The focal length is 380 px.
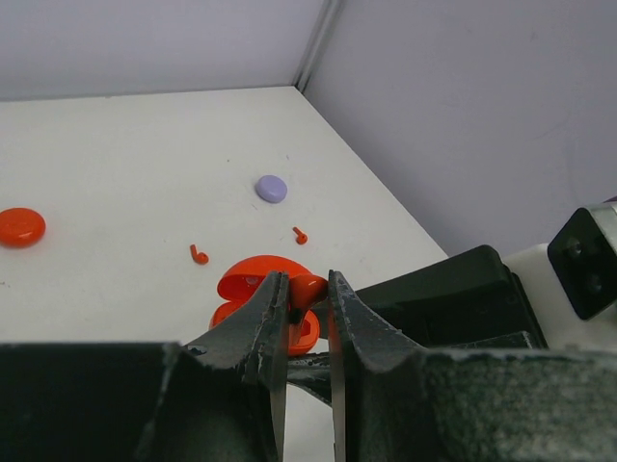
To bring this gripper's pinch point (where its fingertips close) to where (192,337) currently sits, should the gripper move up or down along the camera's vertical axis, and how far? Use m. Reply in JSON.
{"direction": "down", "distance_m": 0.099}

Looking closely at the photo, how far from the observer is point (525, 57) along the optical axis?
1.813 ft

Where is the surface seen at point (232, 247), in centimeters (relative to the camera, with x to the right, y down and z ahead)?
(-10.5, 1.8, 52.4)

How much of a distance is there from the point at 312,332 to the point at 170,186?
443 millimetres

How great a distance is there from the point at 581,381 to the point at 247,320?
2.87 inches

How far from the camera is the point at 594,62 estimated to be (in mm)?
498

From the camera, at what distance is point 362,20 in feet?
2.41

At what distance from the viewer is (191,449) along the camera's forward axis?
0.05 m

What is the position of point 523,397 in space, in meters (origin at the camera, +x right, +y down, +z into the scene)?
(0.018, 0.014, 0.031)

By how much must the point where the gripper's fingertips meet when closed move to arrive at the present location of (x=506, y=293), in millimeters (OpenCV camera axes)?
(97, 11, 35)

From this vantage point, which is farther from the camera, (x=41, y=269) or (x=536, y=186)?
(x=536, y=186)

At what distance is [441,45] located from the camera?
0.64m

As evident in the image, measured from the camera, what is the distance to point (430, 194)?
73.0 centimetres

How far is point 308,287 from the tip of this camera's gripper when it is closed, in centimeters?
0.6

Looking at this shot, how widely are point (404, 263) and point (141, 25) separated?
56.2 centimetres

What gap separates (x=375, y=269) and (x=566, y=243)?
1.415 ft

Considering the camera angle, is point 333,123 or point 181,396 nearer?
point 181,396

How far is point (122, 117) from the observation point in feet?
1.95

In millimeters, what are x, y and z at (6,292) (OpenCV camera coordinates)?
(-310, 59, 383)

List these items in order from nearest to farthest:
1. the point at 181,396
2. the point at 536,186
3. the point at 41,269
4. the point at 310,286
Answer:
the point at 181,396
the point at 310,286
the point at 41,269
the point at 536,186

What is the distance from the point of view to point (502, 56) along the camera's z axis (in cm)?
57.4

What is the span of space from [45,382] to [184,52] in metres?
0.73

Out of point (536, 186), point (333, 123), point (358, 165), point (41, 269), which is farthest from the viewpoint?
point (333, 123)

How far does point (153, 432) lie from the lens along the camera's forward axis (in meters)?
0.04

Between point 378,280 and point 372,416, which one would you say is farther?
point 378,280

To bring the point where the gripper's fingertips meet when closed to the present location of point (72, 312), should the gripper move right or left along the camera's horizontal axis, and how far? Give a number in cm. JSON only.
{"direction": "left", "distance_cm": 24.9}

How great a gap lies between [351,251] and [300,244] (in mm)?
87
